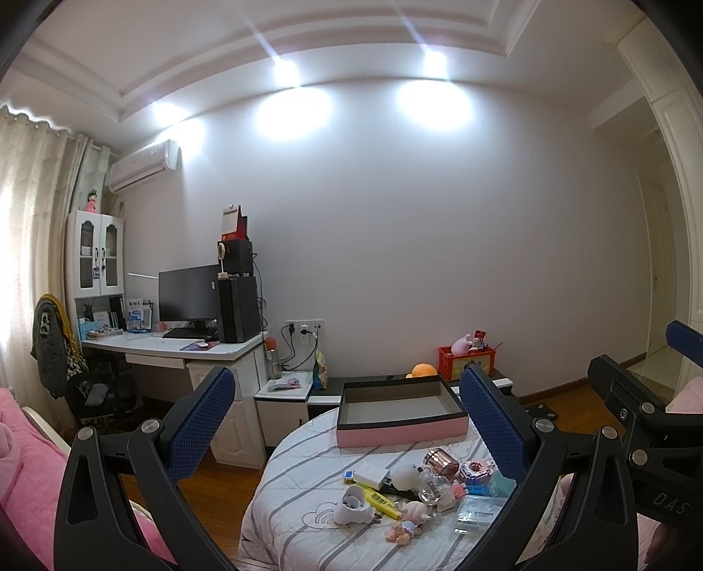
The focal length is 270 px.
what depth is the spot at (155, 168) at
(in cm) Looks like 163.7 cm.
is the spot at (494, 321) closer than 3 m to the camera yes
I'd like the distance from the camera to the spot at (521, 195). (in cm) The camera is 158.0 cm from the spot at (521, 195).
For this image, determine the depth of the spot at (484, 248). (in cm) About 161.9 cm.
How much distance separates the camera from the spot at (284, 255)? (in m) 1.707 m or so.
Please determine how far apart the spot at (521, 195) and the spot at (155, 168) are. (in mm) About 2834 mm apart.
